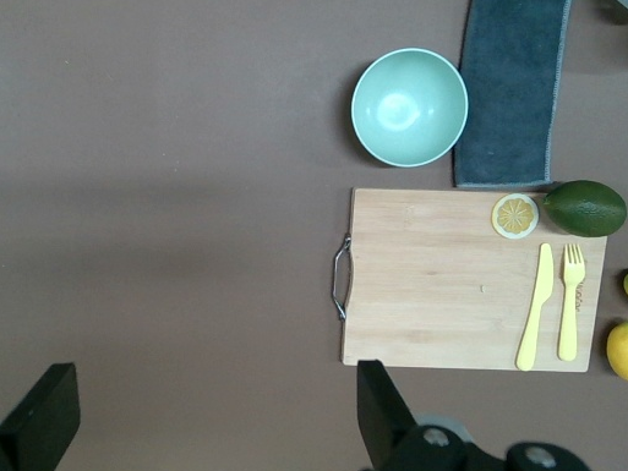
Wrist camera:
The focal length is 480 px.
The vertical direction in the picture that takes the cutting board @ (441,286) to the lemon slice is up.
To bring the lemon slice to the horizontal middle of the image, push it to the left.
